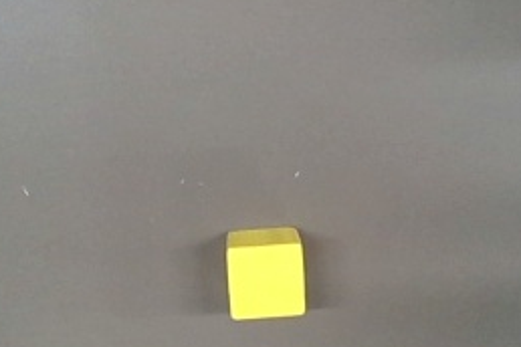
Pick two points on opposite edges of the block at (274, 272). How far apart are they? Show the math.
Real size ≈ 5.2 cm
Endpoints: (225, 276), (305, 270)
Size in the image = sqrt((305 - 225)^2 + (276 - 270)^2) = 80 px
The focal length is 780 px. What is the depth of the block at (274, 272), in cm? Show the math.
Distance from the camera = focal length * real size / size in the image = 780 * 5.2 / 80 = 50.7 cm
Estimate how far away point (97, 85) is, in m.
0.542
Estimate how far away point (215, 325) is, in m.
0.566
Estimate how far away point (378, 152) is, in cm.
54.6
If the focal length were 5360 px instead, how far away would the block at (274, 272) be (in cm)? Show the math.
Distance from the camera = focal length * real size / size in the image = 5360 * 5.2 / 80 = 348.4 cm
